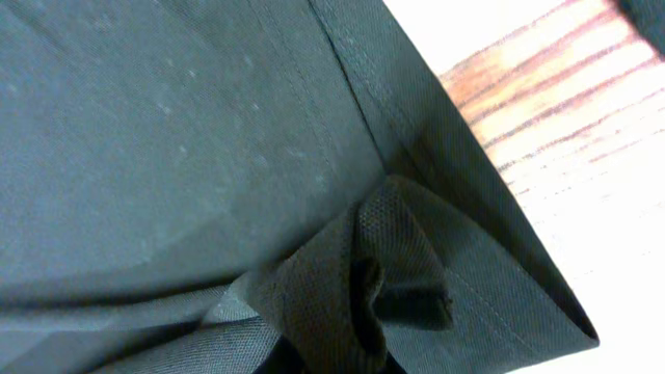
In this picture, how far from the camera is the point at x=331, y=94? About 11.9 cm
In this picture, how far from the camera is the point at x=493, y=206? About 11.4 cm
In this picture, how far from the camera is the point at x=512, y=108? About 10.5 cm
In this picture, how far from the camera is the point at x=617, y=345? About 11.9 cm
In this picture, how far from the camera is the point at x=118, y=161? About 15.5 cm
